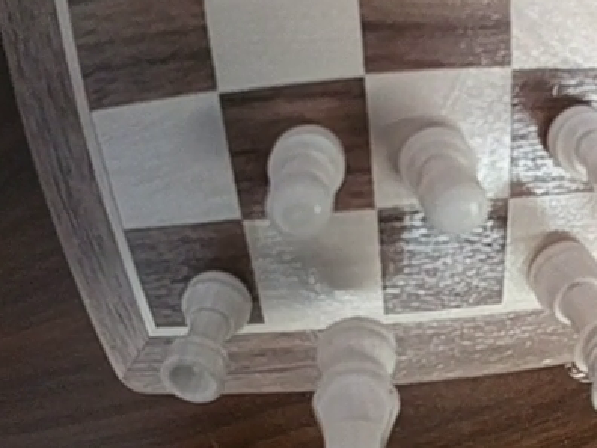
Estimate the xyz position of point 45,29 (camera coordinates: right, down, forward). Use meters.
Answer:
(-0.057, -0.043, 0.099)

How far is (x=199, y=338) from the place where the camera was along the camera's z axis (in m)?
0.103

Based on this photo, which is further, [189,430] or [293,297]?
[189,430]

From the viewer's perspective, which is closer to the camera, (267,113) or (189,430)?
(267,113)

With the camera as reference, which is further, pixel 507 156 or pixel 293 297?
pixel 293 297

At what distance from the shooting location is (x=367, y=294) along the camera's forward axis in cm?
12.3

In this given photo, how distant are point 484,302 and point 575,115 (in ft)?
0.172

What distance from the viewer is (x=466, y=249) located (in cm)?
11.5

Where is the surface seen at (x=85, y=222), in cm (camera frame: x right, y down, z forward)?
(-5.4, 0.0, 12.0)

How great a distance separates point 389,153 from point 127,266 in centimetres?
7.1

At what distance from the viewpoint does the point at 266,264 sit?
0.397 ft

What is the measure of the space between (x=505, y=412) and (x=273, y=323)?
0.344 ft

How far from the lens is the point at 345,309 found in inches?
4.93

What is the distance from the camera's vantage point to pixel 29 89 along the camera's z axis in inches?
4.15

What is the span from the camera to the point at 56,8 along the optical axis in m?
0.096

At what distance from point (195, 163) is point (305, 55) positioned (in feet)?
0.111

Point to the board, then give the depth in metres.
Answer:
(52, 144), 0.111 metres

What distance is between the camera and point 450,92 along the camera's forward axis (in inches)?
3.87
